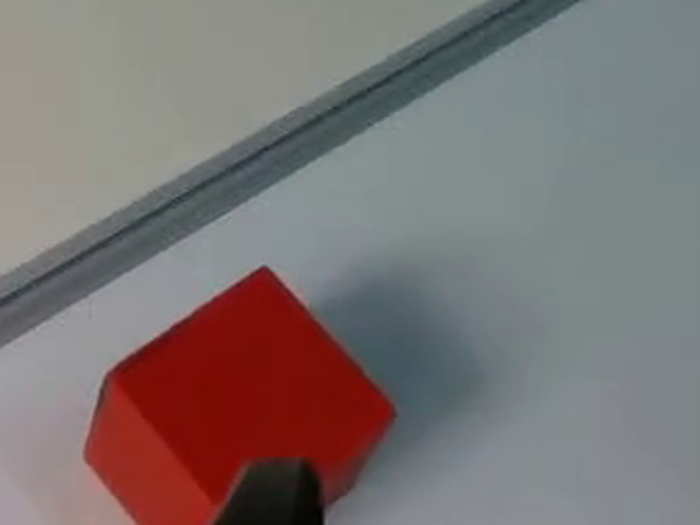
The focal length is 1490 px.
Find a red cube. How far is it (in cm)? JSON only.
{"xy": [244, 385], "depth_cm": 34.9}
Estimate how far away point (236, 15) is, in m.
0.488
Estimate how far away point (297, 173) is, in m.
0.453
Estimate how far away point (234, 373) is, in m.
0.350
